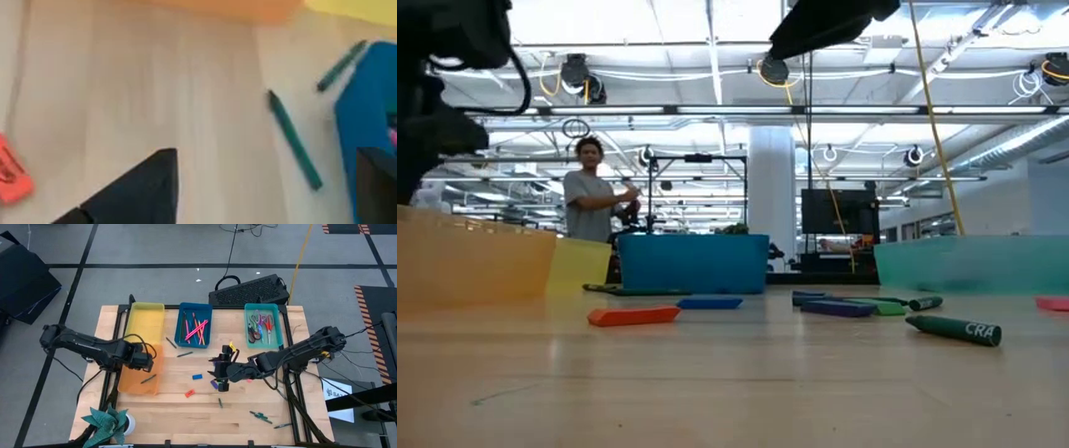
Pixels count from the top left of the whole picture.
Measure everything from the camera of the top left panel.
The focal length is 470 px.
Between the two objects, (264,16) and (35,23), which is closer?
(35,23)

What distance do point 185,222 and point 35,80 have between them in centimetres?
14.3

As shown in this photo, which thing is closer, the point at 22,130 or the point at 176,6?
the point at 22,130

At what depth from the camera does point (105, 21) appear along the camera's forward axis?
0.379 metres

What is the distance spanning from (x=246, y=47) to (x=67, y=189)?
193 millimetres

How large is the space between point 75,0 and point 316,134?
22.3 centimetres

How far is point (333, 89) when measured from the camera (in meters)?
0.408

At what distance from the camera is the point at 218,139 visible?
1.151 ft

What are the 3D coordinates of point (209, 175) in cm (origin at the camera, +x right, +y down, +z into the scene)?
(0.9, 4.4, 33.5)

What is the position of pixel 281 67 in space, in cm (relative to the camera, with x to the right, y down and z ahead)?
(7.2, -3.9, 40.5)

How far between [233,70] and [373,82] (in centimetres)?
11.2

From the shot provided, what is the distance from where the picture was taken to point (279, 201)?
33.8cm

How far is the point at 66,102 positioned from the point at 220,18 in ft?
0.521

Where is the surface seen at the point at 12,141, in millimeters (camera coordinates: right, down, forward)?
(-119, 19, 309)

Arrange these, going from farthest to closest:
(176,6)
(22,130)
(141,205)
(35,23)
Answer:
(176,6), (35,23), (22,130), (141,205)

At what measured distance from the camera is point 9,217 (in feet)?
0.935

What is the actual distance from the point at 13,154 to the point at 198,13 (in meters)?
0.195

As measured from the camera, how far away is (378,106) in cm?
32.2

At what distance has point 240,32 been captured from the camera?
413 millimetres

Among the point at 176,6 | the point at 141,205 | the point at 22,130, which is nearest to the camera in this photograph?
the point at 141,205

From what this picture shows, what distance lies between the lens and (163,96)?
1.173 feet

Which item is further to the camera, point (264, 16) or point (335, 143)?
point (264, 16)

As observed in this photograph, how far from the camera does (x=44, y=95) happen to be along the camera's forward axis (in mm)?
331
